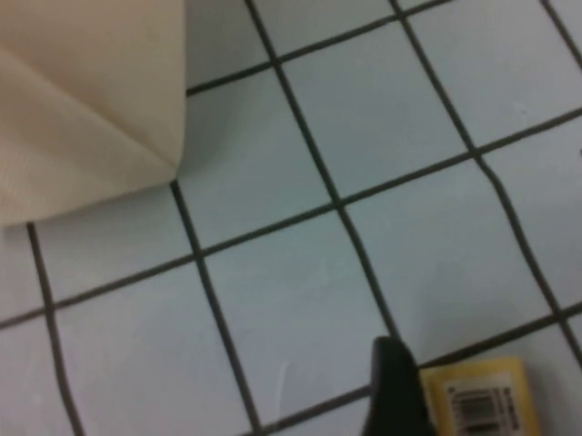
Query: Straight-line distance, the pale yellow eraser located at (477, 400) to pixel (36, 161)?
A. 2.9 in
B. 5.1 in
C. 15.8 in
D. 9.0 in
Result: B
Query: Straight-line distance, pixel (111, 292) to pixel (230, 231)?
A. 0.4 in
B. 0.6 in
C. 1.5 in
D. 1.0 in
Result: C
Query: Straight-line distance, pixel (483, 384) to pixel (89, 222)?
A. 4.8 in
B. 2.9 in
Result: A
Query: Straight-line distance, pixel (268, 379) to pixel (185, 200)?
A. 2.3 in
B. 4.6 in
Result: A
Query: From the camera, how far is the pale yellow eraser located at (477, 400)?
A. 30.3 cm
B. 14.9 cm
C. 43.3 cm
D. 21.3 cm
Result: B
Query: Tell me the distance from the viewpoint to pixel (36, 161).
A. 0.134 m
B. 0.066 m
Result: A
